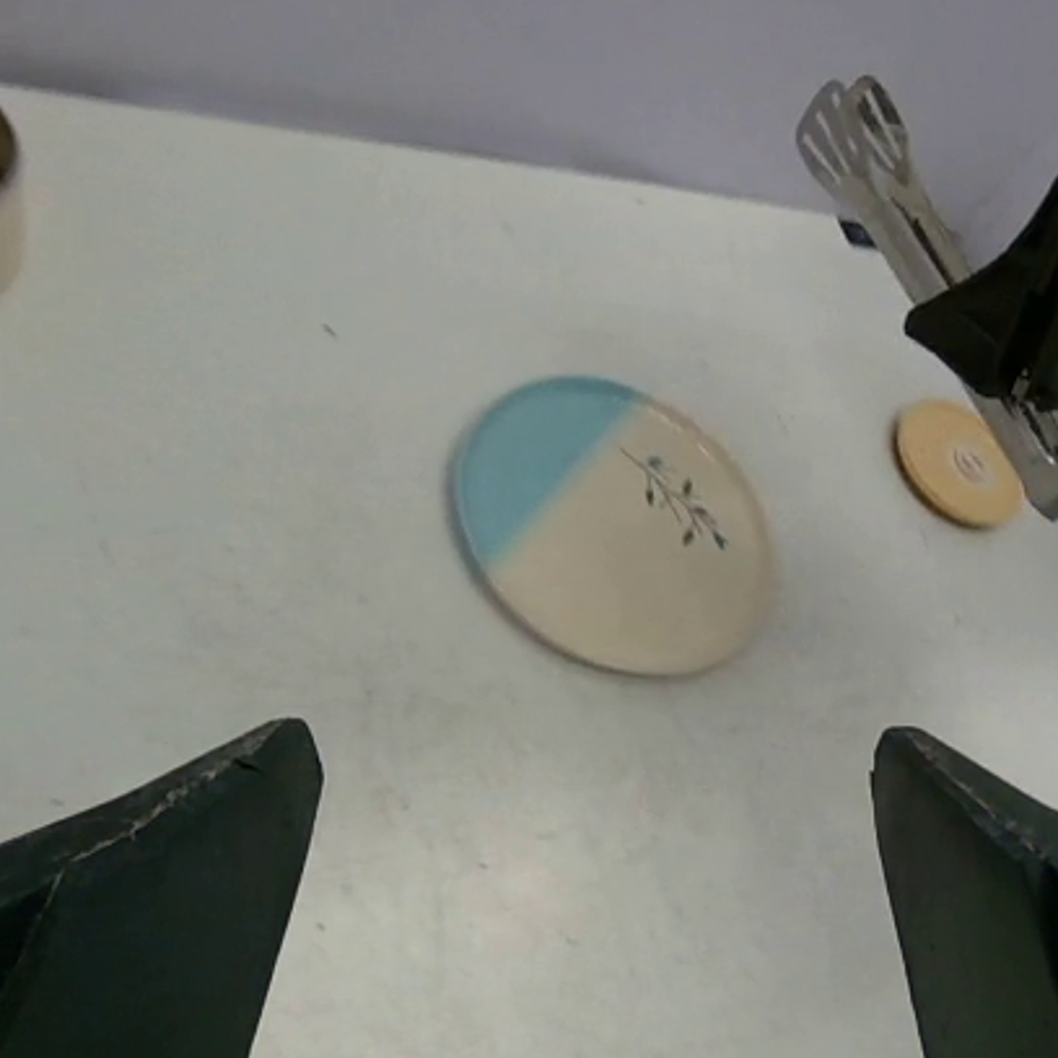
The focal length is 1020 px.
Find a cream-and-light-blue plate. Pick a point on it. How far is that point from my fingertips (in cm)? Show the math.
Where the fingertips would meet: pixel (589, 747), depth ≈ 14.9 cm
Cream-and-light-blue plate: pixel (613, 525), depth ≈ 61.4 cm
Forward = object depth - fingertip depth = 61.4 - 14.9 = 46.5 cm
Right of the fingertips ≈ -0.2 cm
Down from the fingertips ≈ -8.1 cm
Total distance = √(forward² + right² + down²) = √(46.5² + (-0.2)² + (-8.1)²) = 47.2 cm
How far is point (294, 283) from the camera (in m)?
0.604
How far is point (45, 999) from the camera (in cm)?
8.3
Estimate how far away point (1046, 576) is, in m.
0.783
